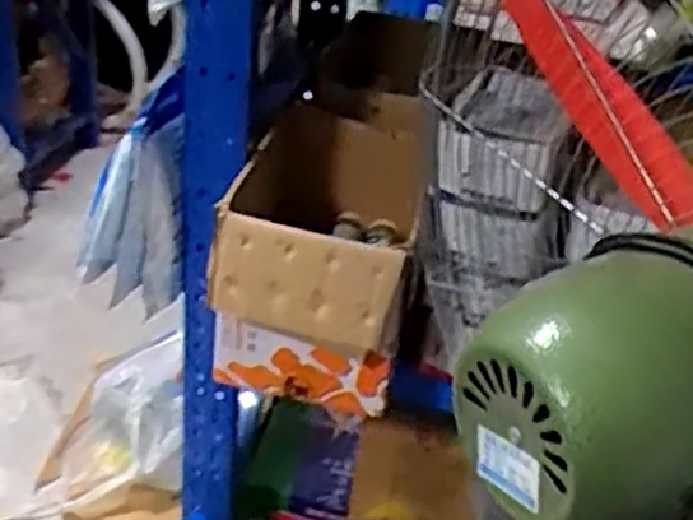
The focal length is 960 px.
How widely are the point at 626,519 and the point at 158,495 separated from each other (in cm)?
109.2

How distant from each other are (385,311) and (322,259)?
80 mm

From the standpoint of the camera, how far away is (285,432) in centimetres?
154.4

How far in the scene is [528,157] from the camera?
0.969m

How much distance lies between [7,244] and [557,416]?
227.1 centimetres

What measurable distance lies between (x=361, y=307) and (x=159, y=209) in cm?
27.6

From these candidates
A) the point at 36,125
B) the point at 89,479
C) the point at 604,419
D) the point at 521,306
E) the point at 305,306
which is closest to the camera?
the point at 604,419

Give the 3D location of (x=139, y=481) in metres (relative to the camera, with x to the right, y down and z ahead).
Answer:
(-0.314, 0.336, 1.451)

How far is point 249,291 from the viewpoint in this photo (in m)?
0.948

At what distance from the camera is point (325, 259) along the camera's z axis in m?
0.935

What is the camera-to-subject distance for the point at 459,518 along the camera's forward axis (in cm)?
134.2

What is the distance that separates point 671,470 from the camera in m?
0.465

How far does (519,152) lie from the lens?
97.9 centimetres

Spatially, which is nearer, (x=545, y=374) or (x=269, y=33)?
(x=545, y=374)

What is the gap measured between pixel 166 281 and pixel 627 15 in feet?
3.445

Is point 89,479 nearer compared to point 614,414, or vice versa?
point 614,414

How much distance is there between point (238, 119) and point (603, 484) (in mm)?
662

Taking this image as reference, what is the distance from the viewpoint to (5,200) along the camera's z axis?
7.618 ft

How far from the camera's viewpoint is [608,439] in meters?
0.456

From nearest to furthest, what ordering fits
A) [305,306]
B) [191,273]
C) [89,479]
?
[305,306]
[191,273]
[89,479]

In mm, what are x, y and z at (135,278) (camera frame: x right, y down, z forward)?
(-255, 22, 1153)

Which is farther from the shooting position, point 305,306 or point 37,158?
point 37,158

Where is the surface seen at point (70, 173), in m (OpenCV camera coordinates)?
(-0.761, -0.237, 2.625)
